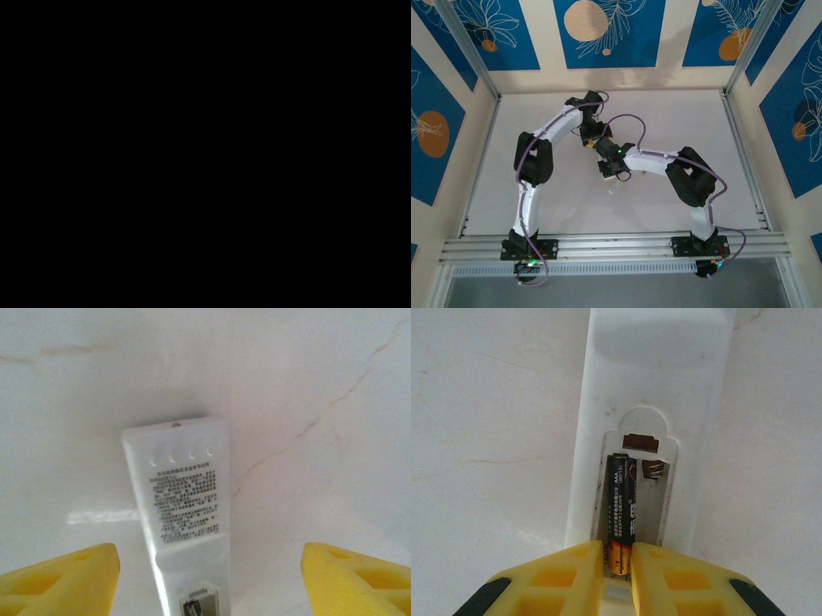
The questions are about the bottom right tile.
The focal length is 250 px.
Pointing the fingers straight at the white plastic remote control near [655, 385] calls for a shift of 1.2 centimetres to the right and 5.8 centimetres up.
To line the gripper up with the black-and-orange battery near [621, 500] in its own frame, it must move 2.2 centimetres up.
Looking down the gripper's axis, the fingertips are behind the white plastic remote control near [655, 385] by 1.7 centimetres.
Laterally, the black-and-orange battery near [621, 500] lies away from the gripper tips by 0.1 centimetres to the right.
